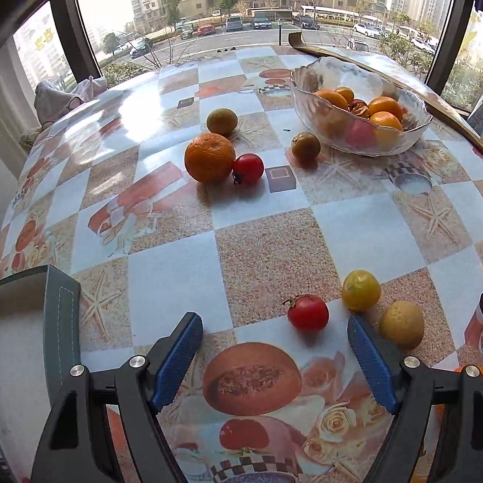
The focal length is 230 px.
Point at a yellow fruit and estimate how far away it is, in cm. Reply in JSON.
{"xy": [360, 290], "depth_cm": 11.0}
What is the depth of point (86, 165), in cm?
18.2
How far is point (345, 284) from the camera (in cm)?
11.7
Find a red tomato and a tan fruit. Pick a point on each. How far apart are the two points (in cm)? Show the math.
Red tomato: at (248, 169), depth ≈ 14.6 cm
Tan fruit: at (401, 323), depth ≈ 9.9 cm
Gap across the image ≈ 12.3 cm
Depth gap = 14.6 - 9.9 = 4.7 cm
Distance = √(gap across the image² + depth gap²) = √(12.3² + 4.7²) = 13.2 cm
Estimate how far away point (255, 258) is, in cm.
13.7
